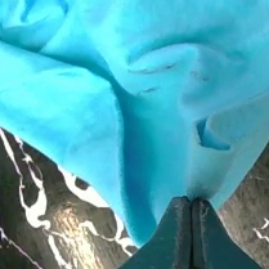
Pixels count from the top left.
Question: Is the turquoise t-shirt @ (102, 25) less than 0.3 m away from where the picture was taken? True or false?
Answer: true

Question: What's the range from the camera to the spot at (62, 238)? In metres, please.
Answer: around 0.324 m

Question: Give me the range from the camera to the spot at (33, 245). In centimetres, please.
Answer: around 33.5 cm

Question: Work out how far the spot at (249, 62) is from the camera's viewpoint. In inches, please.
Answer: around 8.8 in

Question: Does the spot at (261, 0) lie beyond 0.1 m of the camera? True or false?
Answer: true

